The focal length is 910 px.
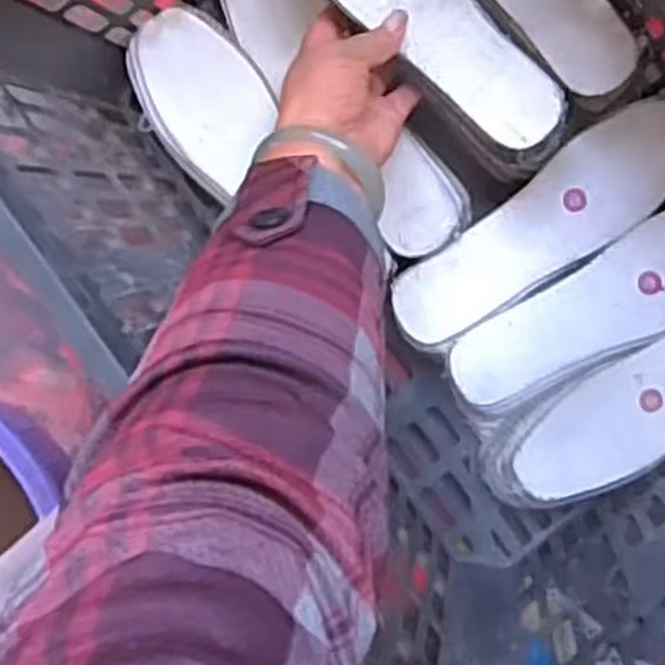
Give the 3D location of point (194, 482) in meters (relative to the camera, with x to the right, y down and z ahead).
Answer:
(-0.041, 0.044, 0.297)

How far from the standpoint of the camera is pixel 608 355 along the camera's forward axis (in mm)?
599

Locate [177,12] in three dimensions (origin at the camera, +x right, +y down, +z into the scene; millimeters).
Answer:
(-104, -216, 610)

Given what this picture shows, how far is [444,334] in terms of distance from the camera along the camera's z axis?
0.607 meters

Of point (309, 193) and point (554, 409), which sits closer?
point (309, 193)

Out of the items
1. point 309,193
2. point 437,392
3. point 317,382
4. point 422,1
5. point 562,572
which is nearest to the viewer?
point 317,382

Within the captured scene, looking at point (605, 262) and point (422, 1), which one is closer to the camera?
point (422, 1)

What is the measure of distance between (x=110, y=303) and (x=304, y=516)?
18.1 cm

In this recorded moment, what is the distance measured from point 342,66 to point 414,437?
28.3 cm

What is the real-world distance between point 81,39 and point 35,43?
0.186 feet

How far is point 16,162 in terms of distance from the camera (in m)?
0.448

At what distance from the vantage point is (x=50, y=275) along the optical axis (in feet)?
1.348

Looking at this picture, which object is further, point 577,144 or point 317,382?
point 577,144

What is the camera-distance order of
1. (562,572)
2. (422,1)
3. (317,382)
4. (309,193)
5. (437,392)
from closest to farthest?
(317,382) → (309,193) → (422,1) → (562,572) → (437,392)

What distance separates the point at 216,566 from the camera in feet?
0.877

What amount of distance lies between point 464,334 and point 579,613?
182mm

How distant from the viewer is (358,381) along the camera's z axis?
366mm

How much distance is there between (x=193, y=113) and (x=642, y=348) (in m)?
0.340

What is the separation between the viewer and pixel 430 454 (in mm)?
670

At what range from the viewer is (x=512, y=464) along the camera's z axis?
2.021 feet

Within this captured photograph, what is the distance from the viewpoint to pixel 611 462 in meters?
0.599

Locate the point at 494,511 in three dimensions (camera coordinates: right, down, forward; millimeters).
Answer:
(116, 124, 658)

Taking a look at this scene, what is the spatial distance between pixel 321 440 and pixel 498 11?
1.126ft
